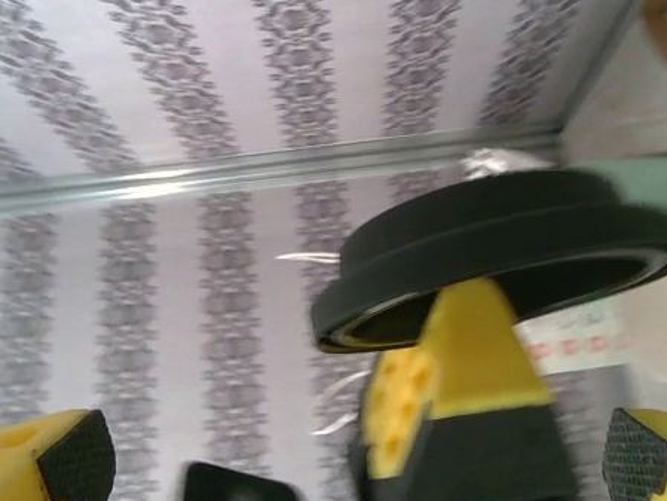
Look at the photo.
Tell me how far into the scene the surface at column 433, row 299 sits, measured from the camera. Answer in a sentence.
The camera's distance to the surface at column 433, row 299 comes out to 17.4 centimeters.

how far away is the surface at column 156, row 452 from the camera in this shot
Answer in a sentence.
Seen from the camera, the surface at column 156, row 452 lies at a depth of 72.9 centimeters.

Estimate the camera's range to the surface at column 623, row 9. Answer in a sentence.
From where the picture was taken, the surface at column 623, row 9 is about 59.7 centimeters away.

